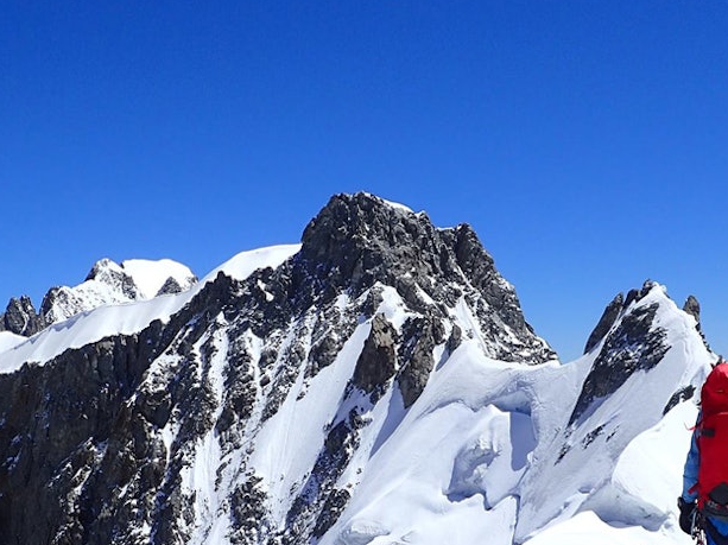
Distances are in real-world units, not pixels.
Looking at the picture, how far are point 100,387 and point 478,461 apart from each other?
135ft

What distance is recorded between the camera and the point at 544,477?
3440 centimetres

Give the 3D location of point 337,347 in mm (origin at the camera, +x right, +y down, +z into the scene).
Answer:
(-2175, 6208, 61690)

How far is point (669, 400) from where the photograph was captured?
3015 cm

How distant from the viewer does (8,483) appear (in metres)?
65.4

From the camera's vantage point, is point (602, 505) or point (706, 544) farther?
point (602, 505)

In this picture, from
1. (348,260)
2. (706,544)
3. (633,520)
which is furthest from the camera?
(348,260)

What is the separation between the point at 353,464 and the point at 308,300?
19.6m

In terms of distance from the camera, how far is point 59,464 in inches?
2574

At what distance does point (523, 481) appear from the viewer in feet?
122

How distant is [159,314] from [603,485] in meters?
59.3

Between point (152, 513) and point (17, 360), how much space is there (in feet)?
90.8

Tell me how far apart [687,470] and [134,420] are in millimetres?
61006

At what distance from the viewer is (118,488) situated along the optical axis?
60.1m

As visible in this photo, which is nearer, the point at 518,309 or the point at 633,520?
the point at 633,520

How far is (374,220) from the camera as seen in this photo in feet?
229

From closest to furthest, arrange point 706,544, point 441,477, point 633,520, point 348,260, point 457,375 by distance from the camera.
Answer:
point 706,544, point 633,520, point 441,477, point 457,375, point 348,260

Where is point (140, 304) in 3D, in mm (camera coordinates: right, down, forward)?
(-23073, 3440, 77868)

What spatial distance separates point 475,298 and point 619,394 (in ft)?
125

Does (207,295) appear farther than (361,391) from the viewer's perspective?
Yes

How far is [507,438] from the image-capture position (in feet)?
136

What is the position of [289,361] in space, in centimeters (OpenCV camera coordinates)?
(-631, 756, 6318)

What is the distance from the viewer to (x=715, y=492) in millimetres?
6608
